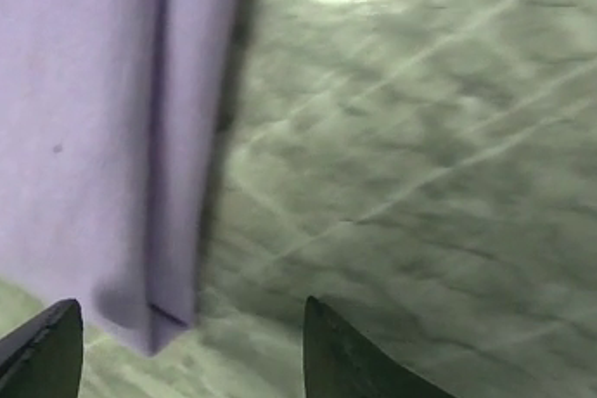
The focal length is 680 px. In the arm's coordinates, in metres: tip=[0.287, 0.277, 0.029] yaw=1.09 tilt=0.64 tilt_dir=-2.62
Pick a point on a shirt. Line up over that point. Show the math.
Shirt: at (149, 314)
Spot straight below the gripper: (227, 282)
Error right in the image ≈ -0.014 m
Error up in the image ≈ -0.008 m
Image right, in the arm's axes = (cos(yaw), sin(yaw)) = (cos(1.09), sin(1.09)) = (0.462, 0.887)
Image up, in the arm's axes = (-sin(yaw), cos(yaw)) = (-0.887, 0.462)
Move = error right × image right + error up × image up = -0.014 × (0.462, 0.887) + (-0.008) × (-0.887, 0.462) = (0.001, -0.016) m
Target = tip + move = (0.287, 0.277) + (0.001, -0.016) = (0.288, 0.261) m
Distance to move = √(0.001² + (-0.016)²) = 0.016 m
Already lined up (within 0.02 m)? 0.016 < 0.02, so yes
